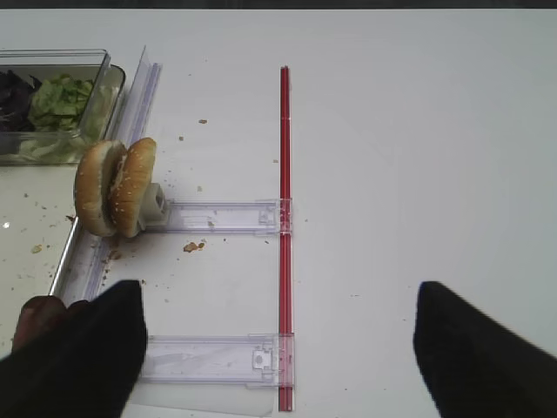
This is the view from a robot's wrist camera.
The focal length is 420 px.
Input: Estimate the real-world distance between the point at (358,121) and the point at (29,333). Use millimetres. Leave out the unit.
Output: 373
Input: Which is nearer to the camera, would you say: the point at (358,121) or the point at (246,398)?
Output: point at (246,398)
Input: How far does the point at (405,336) lie from the point of view of this shot (millimetres)? Leave out the unit.
Output: 342
